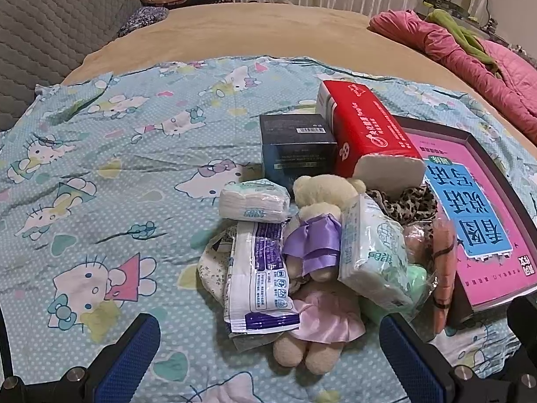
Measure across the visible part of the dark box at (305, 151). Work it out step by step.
Real size ~ 7.4 cm
Endpoints: (261, 154), (336, 149)
Apparent size = sqrt((336 - 261)**2 + (154 - 149)**2) = 75 px
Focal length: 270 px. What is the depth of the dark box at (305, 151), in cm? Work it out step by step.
Distance from the camera = focal length * real size / apparent size = 270 * 7.4 / 75 = 26.6 cm
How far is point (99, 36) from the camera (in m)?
0.701
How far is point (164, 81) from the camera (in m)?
0.455
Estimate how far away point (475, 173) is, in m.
0.347
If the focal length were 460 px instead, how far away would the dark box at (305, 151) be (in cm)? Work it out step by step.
Distance from the camera = focal length * real size / apparent size = 460 * 7.4 / 75 = 45.4 cm
